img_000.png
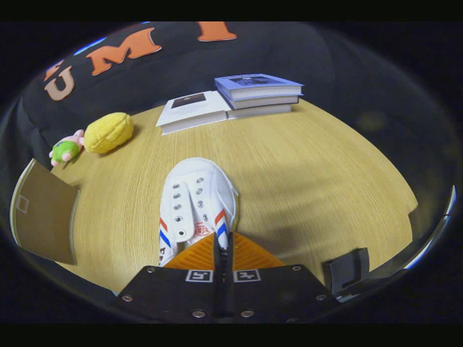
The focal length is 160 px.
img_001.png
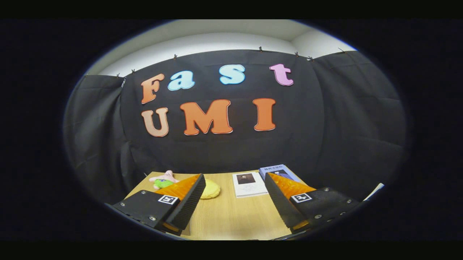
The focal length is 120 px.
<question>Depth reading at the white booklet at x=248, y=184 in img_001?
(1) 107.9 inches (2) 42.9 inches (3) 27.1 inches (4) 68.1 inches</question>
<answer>(3) 27.1 inches</answer>
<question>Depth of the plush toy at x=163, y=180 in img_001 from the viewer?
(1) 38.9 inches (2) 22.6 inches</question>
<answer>(2) 22.6 inches</answer>
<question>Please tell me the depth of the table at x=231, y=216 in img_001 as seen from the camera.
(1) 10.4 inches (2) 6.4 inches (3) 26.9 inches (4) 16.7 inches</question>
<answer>(4) 16.7 inches</answer>
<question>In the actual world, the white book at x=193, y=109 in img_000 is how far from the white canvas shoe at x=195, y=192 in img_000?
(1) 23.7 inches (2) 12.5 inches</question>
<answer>(2) 12.5 inches</answer>
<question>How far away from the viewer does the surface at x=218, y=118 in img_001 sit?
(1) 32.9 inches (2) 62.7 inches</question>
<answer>(1) 32.9 inches</answer>
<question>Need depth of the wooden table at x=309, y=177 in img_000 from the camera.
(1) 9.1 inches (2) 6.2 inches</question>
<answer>(1) 9.1 inches</answer>
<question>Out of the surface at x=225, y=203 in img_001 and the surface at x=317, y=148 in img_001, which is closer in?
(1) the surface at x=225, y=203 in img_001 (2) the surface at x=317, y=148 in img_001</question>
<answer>(1) the surface at x=225, y=203 in img_001</answer>
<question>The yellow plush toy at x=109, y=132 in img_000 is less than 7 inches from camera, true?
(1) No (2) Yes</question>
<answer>(1) No</answer>
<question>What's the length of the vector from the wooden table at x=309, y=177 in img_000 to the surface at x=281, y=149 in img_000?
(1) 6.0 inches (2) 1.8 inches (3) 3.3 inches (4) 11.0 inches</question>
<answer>(3) 3.3 inches</answer>
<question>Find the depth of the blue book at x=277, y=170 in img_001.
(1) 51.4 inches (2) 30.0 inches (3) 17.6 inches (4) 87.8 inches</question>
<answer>(2) 30.0 inches</answer>
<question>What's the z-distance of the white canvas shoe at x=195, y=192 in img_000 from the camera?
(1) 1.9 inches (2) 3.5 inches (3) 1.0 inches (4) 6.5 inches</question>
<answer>(4) 6.5 inches</answer>
